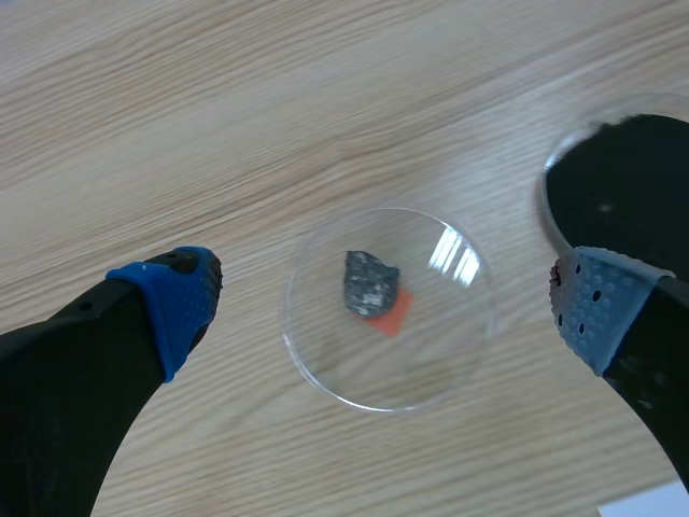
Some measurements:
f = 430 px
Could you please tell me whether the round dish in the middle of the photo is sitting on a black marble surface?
No, the surface beneath it is light and has a wood-grain look.
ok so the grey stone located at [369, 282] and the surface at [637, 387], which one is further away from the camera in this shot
Looks like the grey stone located at [369, 282].
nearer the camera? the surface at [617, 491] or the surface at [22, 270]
The surface at [617, 491] is the nearer one.
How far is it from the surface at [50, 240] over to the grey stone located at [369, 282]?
Close to 18.6 cm.
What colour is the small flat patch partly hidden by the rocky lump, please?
It is orange-red.
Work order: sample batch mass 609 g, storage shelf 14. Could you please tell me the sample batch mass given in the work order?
609 g
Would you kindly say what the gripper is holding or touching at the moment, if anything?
The gripper isn't holding anything, as its fingers are open and apart.
